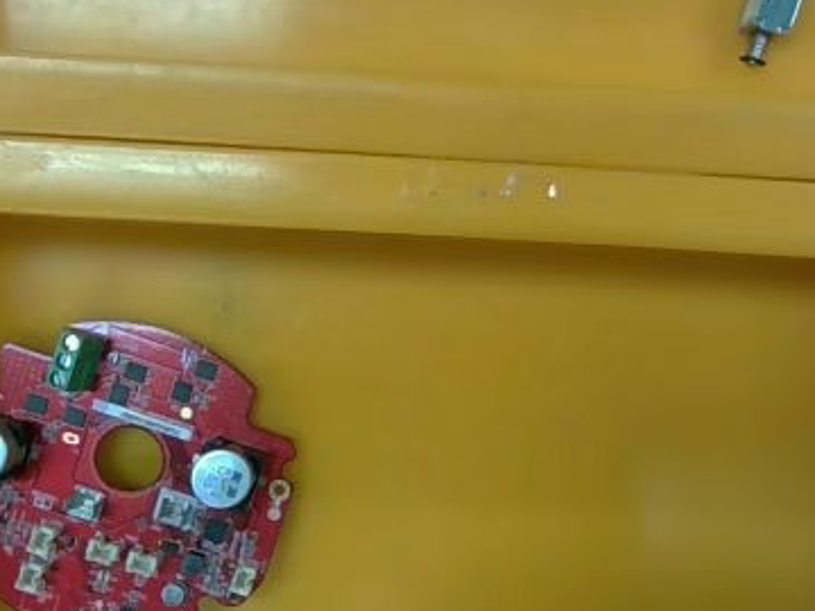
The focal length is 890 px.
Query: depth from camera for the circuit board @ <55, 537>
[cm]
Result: Roughly 24.5 cm.
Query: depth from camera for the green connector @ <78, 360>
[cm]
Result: Roughly 23.3 cm.
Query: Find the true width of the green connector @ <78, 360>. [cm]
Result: My estimate is 1.1 cm.
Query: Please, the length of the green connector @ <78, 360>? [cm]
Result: 1.6 cm end to end.
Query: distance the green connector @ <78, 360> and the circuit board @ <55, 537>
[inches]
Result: roughly 2.0 in
